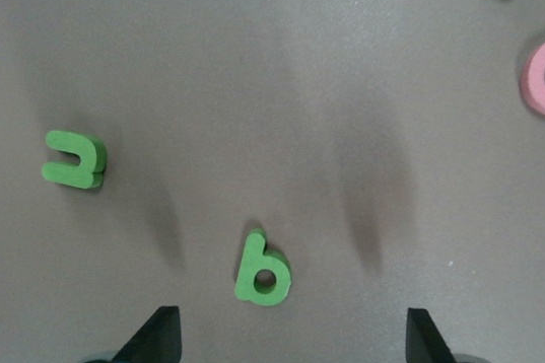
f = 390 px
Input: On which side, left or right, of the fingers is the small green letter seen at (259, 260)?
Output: left
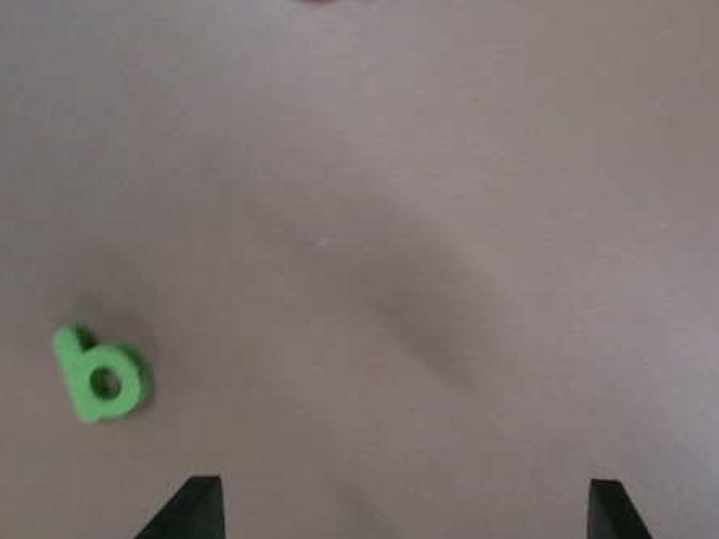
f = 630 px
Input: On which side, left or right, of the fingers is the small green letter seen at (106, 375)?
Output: left
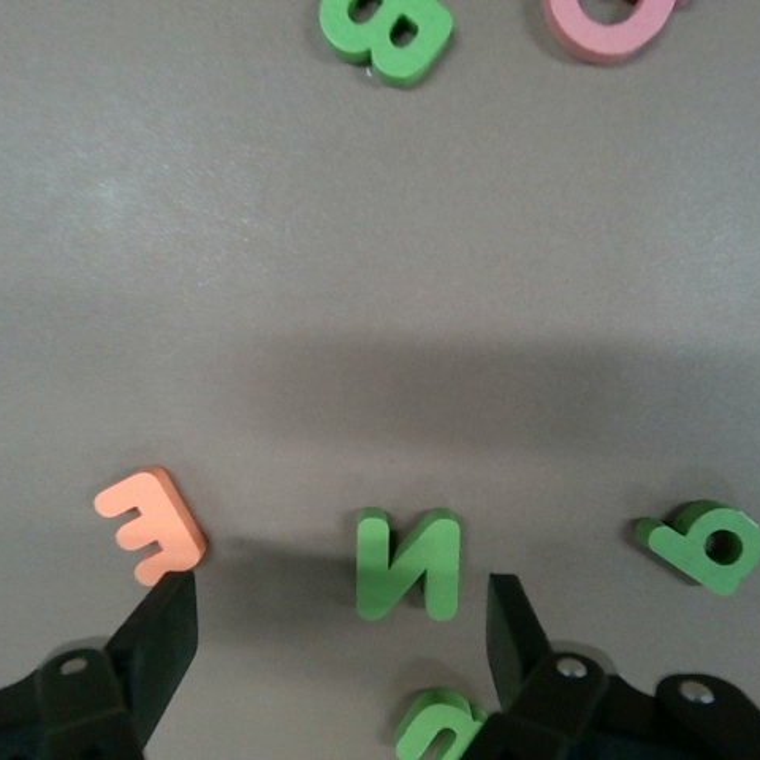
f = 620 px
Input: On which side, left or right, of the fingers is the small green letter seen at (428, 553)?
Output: right
